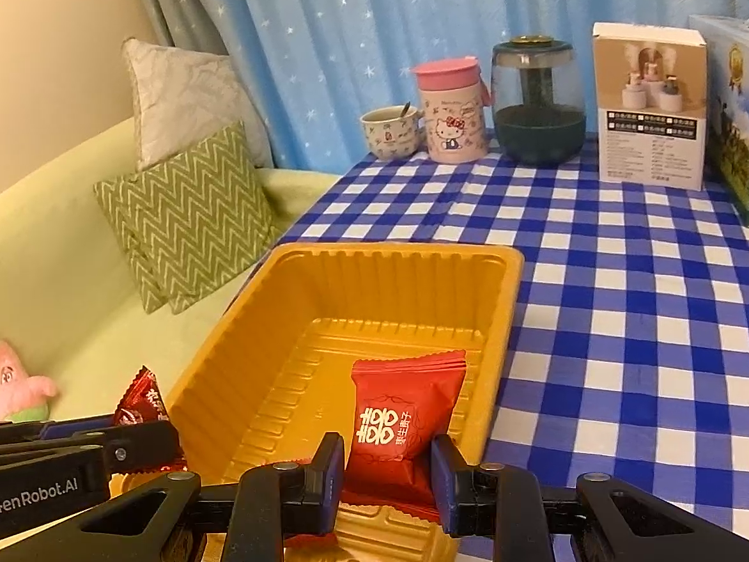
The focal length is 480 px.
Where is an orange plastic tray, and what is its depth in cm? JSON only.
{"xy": [510, 298], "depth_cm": 31.1}
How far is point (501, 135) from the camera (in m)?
0.599
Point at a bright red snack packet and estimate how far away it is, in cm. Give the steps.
Location: (404, 410)
Endpoints: (382, 506), (411, 358)
Apparent size = sqrt((411 - 382)**2 + (506 - 358)**2) = 151 px
Physical size ~ 5.1 cm
Distance from the camera = focal length * physical size / apparent size = 480 * 5.1 / 151 = 16.2 cm
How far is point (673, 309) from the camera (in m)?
0.350
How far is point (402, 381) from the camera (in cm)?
16.0
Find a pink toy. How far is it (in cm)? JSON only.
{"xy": [15, 382], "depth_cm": 94.1}
